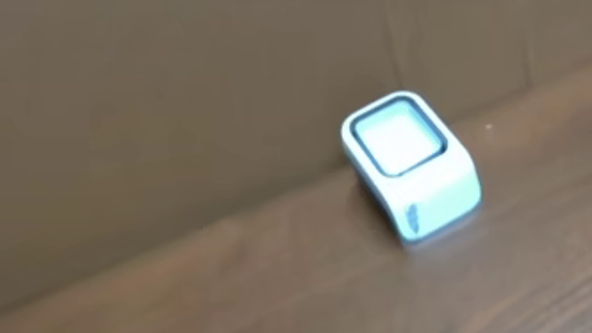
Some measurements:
<question>Estimate, in the real 3D scene, the distance from the spot at pixel [364, 291] to the spot at pixel [279, 196]. Answer in a sentence.</question>
<answer>The segment joining the spot at pixel [364, 291] and the spot at pixel [279, 196] has a length of 19.3 centimetres.</answer>
<question>Please compare the spot at pixel [321, 93] and the spot at pixel [591, 232] and say which is nearer to the camera. Answer in a sentence.</question>
<answer>Out of the spot at pixel [321, 93] and the spot at pixel [591, 232], closest to the camera is the spot at pixel [591, 232].</answer>
<question>Give the depth of the spot at pixel [11, 82] relative to the camera. Answer in a sentence.</question>
<answer>The range from the camera to the spot at pixel [11, 82] is 56.9 centimetres.</answer>
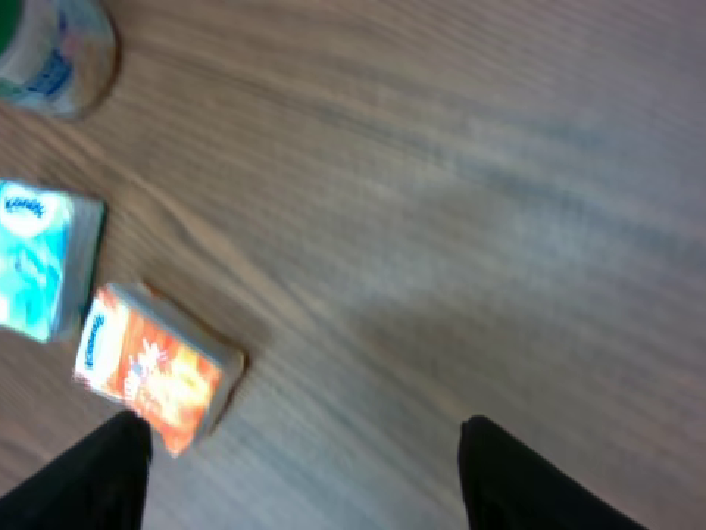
<question>Estimate, in the real 3D scene, the distance from the spot at pixel [481, 268] to the spot at pixel [38, 240]. Answer in a sentence.</question>
<answer>The segment joining the spot at pixel [481, 268] and the spot at pixel [38, 240] has a length of 20.8 centimetres.</answer>
<question>Give the depth of the spot at pixel [9, 31] relative to the camera. Answer in a sentence.</question>
<answer>The range from the camera to the spot at pixel [9, 31] is 18.0 centimetres.</answer>
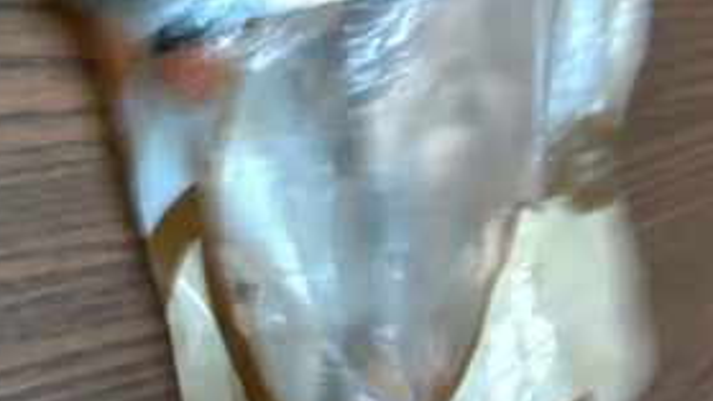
<question>Estimate, in the real 3D scene, the distance from the spot at pixel [29, 182] to the spot at pixel [144, 330]. Answer in a sentence.</question>
<answer>The segment joining the spot at pixel [29, 182] and the spot at pixel [144, 330] has a length of 3.8 centimetres.</answer>
<question>Give the depth of the spot at pixel [683, 279] relative to the camera. Answer in a sentence.</question>
<answer>The range from the camera to the spot at pixel [683, 279] is 28.6 centimetres.</answer>
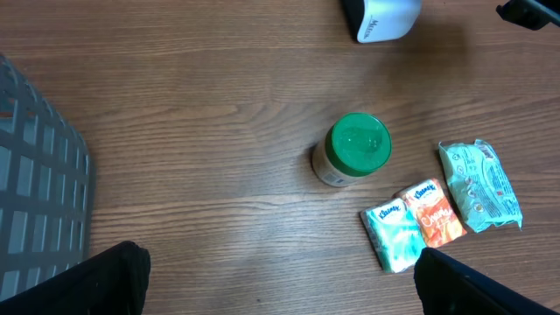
<question>Estimate, in the real 3D scene, the distance from the spot at pixel [535, 34] to the spot at pixel [456, 233]. Answer in a sentence.</question>
<answer>The segment joining the spot at pixel [535, 34] and the spot at pixel [456, 233] has a length of 41.1 centimetres.</answer>
<question>Give the depth of the spot at pixel [508, 56] relative to the camera. Answer in a sentence.</question>
<answer>The range from the camera to the spot at pixel [508, 56] is 46.4 centimetres.</answer>
